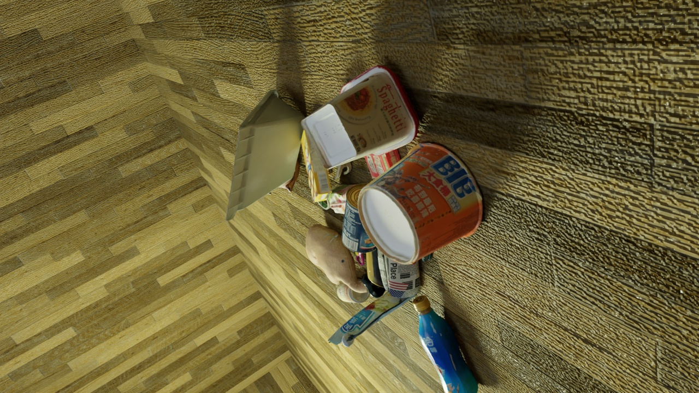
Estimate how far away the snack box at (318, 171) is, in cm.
102.3
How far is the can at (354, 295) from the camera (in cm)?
129.1
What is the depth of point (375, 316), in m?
0.999
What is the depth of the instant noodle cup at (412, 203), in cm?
69.3
